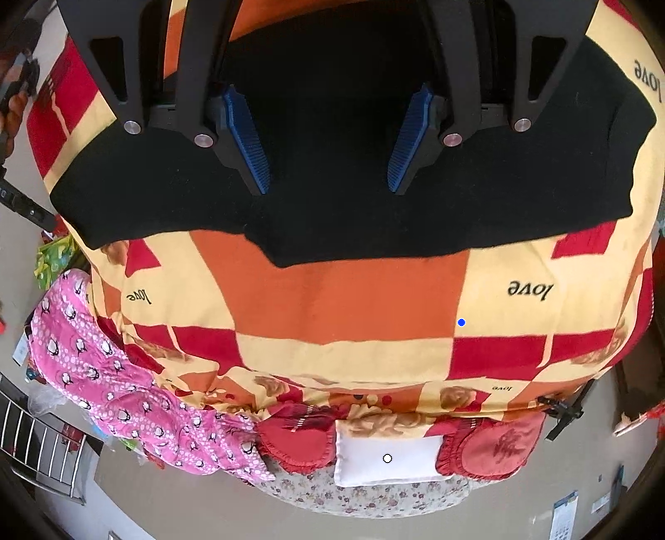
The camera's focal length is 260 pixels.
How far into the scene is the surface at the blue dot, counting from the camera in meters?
Around 0.219 m.
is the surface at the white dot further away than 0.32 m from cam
Yes.
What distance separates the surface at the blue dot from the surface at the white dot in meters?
Around 0.629 m.
